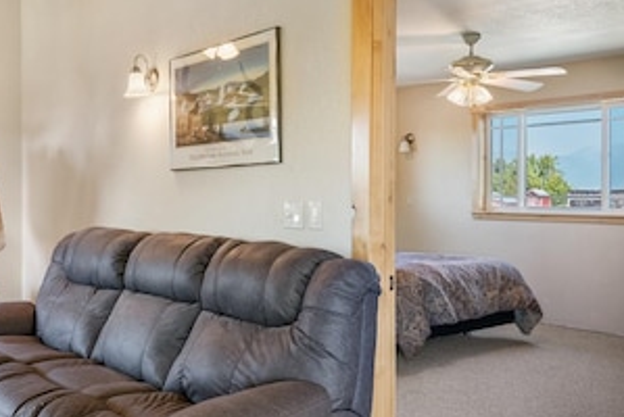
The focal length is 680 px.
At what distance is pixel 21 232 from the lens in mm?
5057

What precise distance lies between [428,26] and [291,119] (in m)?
2.99

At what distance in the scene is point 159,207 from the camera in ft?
12.2

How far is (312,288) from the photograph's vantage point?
2.43 m

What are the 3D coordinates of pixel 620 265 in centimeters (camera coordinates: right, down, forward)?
(269, 52, 682)

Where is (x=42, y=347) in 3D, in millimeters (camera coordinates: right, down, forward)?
(-1338, 696, 3205)

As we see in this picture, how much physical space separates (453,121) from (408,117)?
1.97 feet

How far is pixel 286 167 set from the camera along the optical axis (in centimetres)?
298

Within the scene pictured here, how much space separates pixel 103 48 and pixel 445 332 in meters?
3.45

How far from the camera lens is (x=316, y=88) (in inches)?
112

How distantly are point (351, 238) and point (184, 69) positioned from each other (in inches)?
55.4

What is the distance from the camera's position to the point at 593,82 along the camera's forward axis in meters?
7.11

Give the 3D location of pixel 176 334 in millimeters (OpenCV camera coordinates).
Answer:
(-575, 533, 2816)

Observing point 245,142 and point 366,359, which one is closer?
point 366,359

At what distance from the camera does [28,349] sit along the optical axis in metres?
3.09

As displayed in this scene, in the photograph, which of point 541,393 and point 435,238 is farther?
point 435,238

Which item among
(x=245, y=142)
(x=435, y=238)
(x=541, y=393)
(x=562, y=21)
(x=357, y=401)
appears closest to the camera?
(x=357, y=401)

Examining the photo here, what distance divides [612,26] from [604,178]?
5.69 feet

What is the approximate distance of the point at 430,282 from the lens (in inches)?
217

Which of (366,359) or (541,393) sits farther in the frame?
(541,393)

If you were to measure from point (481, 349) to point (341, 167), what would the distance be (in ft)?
12.1

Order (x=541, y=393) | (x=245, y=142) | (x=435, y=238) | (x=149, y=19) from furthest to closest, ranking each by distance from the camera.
(x=435, y=238)
(x=541, y=393)
(x=149, y=19)
(x=245, y=142)

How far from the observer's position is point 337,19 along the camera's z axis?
2776 mm
